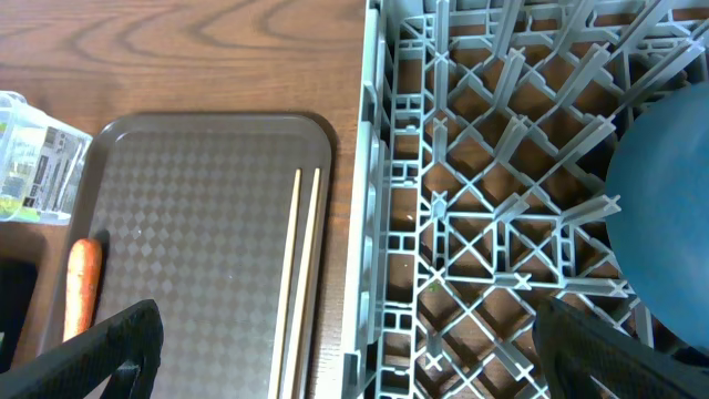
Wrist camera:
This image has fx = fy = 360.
[request] The chopstick at (277, 360) on the left side of the tool?
[reply] yes
[request] how far till the fingertips are even with the chopstick at (277, 360)
(in inches)
[reply] 6.6 inches
